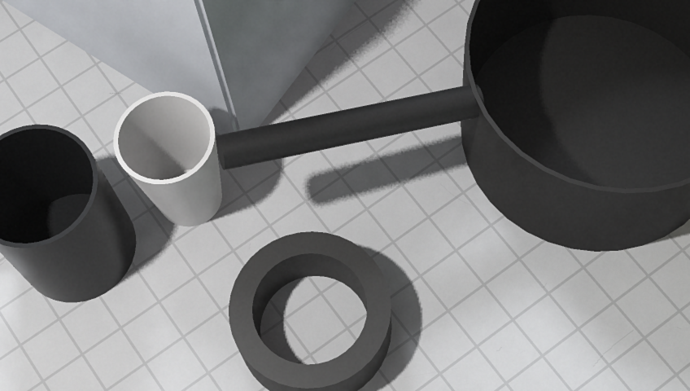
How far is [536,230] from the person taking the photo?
2.659 feet

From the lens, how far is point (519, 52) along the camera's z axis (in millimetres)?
875

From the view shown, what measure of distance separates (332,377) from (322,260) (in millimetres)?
85

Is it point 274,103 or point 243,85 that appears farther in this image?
point 274,103

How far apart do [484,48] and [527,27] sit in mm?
53

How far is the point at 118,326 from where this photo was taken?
810 mm

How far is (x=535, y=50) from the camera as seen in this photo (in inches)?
34.43

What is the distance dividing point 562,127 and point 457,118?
140 mm

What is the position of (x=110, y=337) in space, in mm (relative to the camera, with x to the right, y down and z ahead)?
(-164, 99, 807)

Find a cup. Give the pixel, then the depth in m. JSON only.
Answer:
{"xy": [170, 151], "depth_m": 0.823}

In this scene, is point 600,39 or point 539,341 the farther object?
point 600,39

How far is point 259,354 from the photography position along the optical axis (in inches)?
29.47

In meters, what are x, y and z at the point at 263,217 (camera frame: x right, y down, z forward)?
(-0.059, 0.016, 0.837)

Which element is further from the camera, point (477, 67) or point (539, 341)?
point (477, 67)

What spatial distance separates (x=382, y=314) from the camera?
2.478 ft

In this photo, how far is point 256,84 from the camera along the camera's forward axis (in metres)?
0.817

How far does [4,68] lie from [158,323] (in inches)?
9.65

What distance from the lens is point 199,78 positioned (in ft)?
2.574
